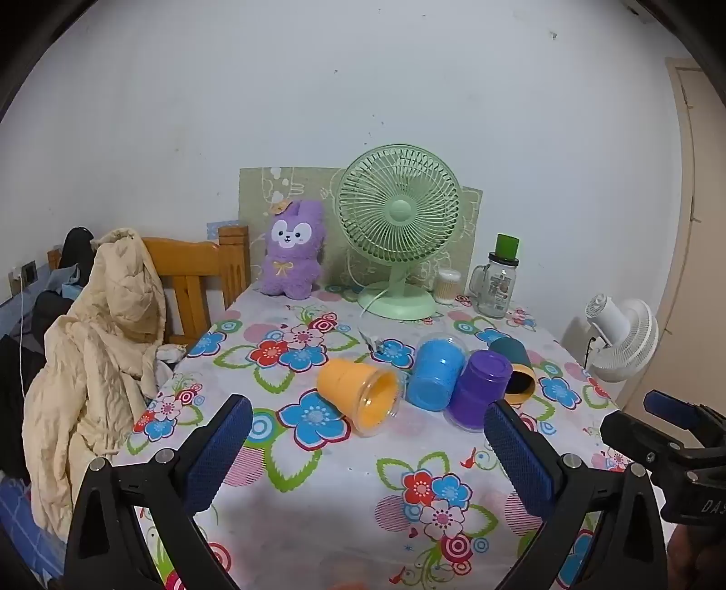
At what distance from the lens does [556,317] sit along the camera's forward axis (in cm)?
77.0

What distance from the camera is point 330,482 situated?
22.5cm

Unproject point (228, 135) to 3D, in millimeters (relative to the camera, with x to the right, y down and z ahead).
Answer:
(-336, -441, 515)

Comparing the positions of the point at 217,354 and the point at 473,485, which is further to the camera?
the point at 217,354

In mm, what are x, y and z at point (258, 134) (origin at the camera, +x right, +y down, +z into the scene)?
(-254, -433, 523)

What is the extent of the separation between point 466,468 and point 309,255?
0.49 meters

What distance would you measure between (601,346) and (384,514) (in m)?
0.84

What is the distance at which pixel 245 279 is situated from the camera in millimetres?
636

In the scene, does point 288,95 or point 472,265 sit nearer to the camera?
point 288,95

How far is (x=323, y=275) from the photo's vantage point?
2.257 feet

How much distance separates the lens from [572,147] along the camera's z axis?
528mm

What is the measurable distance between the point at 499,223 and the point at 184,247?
0.82 meters

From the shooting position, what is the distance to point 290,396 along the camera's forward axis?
0.33 metres

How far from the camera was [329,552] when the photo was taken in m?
0.16

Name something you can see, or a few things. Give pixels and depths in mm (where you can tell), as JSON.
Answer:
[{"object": "orange cup", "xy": [359, 395], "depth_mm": 260}, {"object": "green desk fan", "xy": [399, 227], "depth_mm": 436}, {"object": "blue cup", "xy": [436, 375], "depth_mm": 309}, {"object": "purple plush toy", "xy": [293, 252], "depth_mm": 559}, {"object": "beige coat", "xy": [105, 345]}, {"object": "purple cup", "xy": [480, 390], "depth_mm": 278}]

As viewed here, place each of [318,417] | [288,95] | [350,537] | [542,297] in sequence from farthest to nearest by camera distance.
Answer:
[542,297]
[288,95]
[318,417]
[350,537]

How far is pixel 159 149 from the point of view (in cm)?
49.4

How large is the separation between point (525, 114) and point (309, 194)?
61.4 cm
